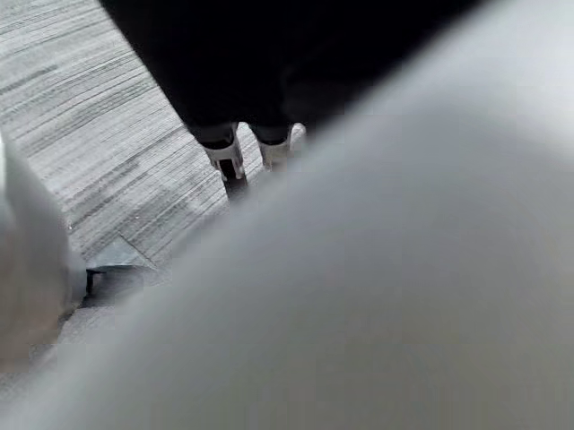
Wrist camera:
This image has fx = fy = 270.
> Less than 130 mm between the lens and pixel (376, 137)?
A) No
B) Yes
B) Yes
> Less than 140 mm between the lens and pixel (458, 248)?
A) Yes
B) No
A) Yes
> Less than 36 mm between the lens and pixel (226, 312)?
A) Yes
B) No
B) No
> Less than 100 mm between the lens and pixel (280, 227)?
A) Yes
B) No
A) Yes
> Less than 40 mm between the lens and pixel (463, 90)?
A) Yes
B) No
B) No
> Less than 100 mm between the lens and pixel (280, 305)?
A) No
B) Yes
B) Yes
